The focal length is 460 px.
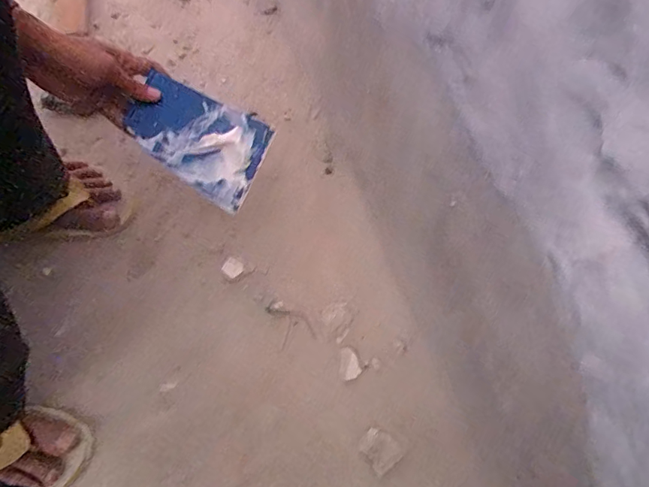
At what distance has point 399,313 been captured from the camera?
1.767 ft

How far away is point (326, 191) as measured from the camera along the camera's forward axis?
2.004 ft

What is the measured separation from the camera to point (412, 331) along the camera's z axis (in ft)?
1.748

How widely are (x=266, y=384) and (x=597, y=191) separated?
0.396 metres

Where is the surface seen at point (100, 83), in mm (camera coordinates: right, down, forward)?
(-230, -164, 467)

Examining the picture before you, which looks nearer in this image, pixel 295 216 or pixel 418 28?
pixel 418 28

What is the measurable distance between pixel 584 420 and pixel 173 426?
39.3 cm

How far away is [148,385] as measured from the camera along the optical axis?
505 millimetres

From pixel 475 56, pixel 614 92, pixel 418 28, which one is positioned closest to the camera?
pixel 614 92

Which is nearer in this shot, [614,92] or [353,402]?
[614,92]

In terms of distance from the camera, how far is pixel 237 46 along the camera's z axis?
69.6 cm

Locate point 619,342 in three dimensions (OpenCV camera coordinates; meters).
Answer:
(0.164, 0.055, 0.253)

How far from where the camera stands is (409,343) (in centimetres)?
53.0

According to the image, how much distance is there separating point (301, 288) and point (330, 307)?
0.140 feet

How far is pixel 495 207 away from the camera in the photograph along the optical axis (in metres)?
0.324

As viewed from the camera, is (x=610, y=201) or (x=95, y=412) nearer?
(x=610, y=201)

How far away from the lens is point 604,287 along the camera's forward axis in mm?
252

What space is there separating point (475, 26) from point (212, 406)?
0.444 meters

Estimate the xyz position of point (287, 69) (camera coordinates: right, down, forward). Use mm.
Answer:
(-55, -259, 678)

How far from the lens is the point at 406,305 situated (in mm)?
539

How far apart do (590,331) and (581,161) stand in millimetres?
103

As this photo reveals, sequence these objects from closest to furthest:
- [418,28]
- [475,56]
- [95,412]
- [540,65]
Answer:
[540,65], [475,56], [418,28], [95,412]

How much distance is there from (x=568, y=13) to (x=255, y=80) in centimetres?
51.9
